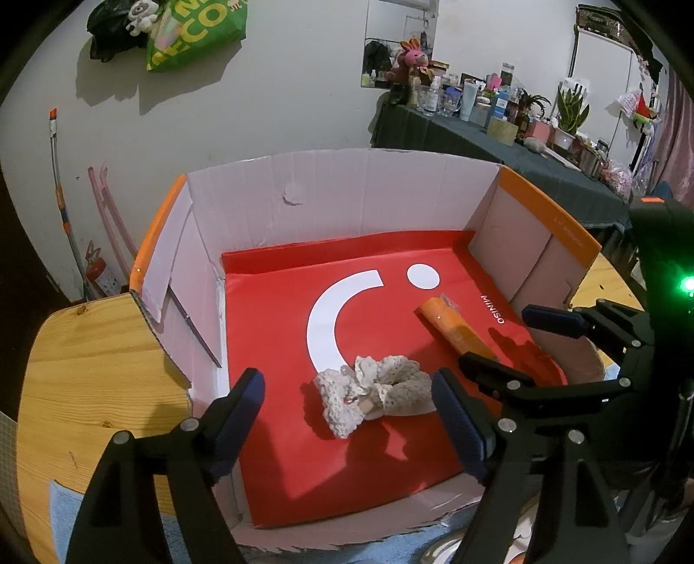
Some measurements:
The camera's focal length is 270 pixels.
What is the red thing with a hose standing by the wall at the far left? A fire extinguisher
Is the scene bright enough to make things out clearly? Yes, it's well lit
How far is the cream crocheted scrunchie at (x=369, y=391) away from the cardboard box at (x=369, y=204)? 148 millimeters.
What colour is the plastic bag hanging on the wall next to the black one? It is bright green with yellow lettering.
Work out whether the cardboard box at (x=369, y=204) or the spot at (x=179, y=116) is the more distant one. The spot at (x=179, y=116).
What distance is the orange wrapped packet at (x=456, y=330) from the camera at? 192 millimeters.
